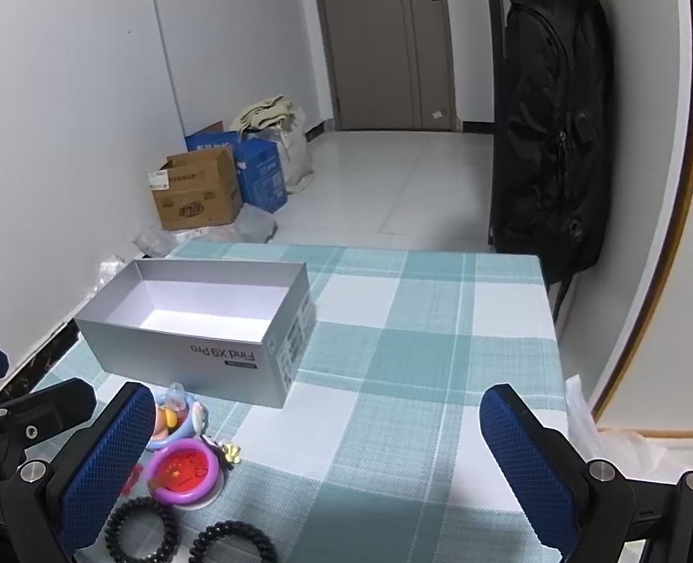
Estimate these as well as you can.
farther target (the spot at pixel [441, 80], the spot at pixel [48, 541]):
spot at pixel [441, 80]
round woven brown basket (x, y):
not visible
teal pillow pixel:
no teal pillow visible
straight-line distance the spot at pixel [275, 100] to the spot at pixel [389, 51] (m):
1.2
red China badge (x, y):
[181, 473]
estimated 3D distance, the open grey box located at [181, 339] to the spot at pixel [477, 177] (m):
1.7
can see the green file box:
0
